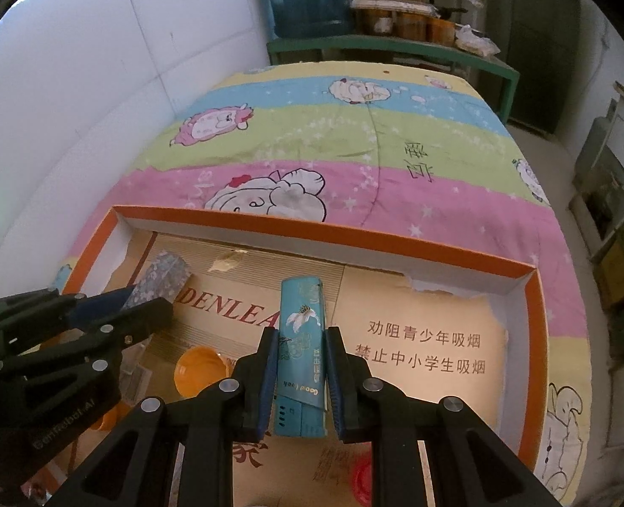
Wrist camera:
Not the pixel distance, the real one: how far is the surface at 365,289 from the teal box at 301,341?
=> Roughly 4.8 cm in a straight line.
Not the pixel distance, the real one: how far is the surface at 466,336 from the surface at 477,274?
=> Roughly 3.4 cm in a straight line.
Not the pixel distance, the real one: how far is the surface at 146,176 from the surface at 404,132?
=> Roughly 28.3 cm in a straight line.
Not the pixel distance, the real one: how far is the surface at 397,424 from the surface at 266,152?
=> Roughly 23.5 cm in a straight line.
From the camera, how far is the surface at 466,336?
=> It's about 12.0 cm away.
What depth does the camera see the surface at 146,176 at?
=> 24.4 cm, roughly.
